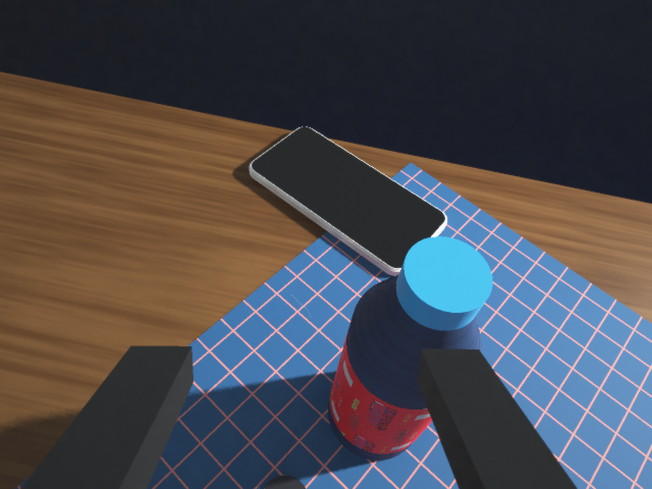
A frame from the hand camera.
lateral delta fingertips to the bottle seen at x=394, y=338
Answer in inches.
right: 1.2 inches

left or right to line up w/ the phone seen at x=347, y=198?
right

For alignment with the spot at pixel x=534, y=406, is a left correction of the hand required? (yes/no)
no

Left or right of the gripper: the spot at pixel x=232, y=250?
left

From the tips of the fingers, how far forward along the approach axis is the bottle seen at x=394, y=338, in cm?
about 5.8 centimeters

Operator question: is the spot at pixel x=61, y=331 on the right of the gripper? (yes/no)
no

